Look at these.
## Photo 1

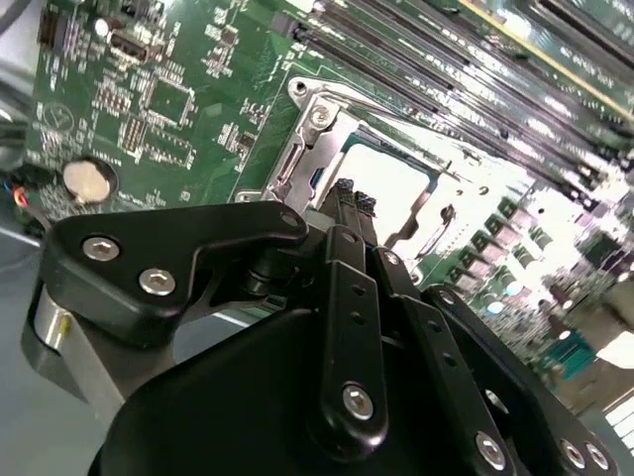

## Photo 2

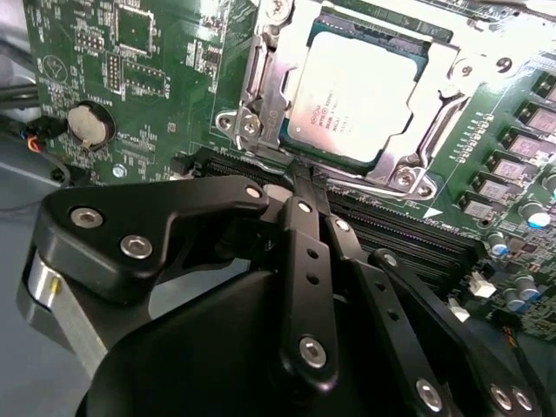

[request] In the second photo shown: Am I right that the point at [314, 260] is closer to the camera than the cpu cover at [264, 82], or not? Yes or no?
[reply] yes
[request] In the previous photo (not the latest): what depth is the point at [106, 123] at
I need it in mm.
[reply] 166 mm
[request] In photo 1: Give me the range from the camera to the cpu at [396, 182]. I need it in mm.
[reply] 168 mm
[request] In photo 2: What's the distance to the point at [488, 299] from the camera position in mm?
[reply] 181 mm
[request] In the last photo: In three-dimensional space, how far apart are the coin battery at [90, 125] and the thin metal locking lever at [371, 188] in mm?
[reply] 135 mm
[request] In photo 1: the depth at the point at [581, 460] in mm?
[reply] 76 mm
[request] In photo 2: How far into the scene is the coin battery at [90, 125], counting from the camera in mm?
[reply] 164 mm
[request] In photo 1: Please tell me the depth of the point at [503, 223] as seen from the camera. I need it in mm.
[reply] 183 mm
